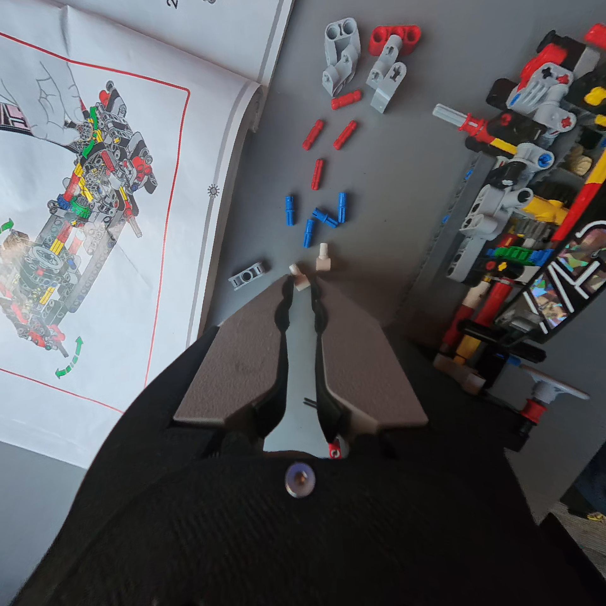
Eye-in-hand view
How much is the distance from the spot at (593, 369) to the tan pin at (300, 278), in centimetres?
Estimated: 19.0 centimetres.

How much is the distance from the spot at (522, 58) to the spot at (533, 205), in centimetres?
Estimated: 7.9 centimetres.

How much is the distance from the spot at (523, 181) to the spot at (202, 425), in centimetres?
Estimated: 16.9 centimetres.

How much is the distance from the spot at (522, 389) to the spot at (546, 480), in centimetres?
Estimated: 7.1 centimetres.

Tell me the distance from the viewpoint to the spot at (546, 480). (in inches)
6.8 inches from the camera.

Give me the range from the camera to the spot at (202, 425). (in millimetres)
Looks like 64 millimetres.

